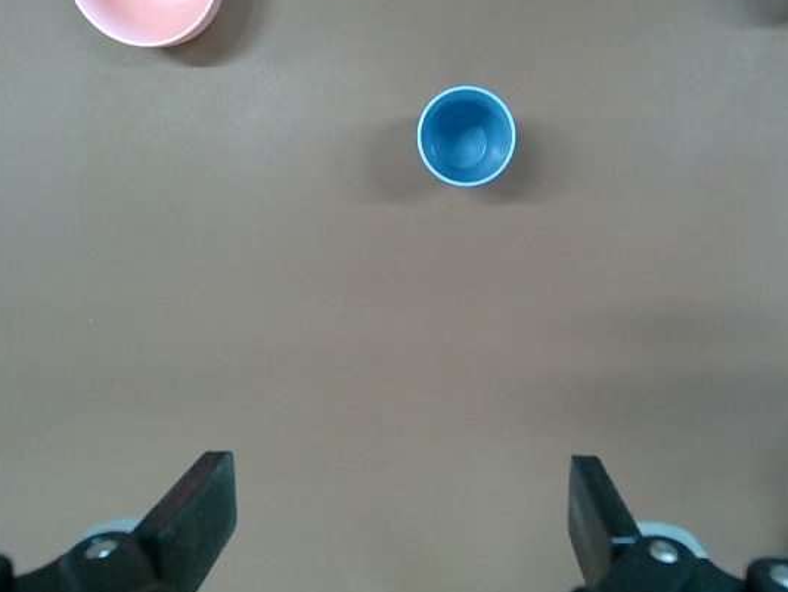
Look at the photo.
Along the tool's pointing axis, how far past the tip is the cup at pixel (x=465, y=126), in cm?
40.5

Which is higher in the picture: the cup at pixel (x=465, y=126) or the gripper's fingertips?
The cup at pixel (x=465, y=126).

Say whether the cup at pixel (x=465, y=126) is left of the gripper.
No.

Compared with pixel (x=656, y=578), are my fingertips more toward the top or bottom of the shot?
Top.

